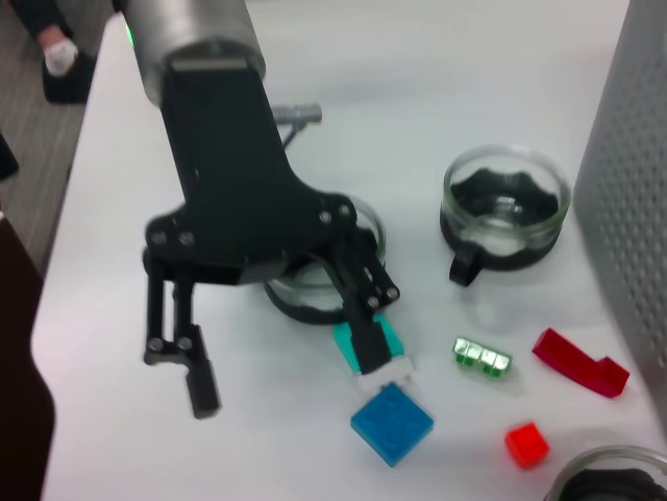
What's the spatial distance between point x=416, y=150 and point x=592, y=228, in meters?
about 0.141 meters

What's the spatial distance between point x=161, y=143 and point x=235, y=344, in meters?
about 0.193 meters

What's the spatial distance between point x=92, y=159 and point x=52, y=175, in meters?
about 1.148 meters

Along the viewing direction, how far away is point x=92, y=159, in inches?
about 18.6 inches

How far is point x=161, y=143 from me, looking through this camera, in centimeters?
about 48.1 centimeters

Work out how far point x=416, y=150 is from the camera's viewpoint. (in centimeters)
about 46.7 centimeters

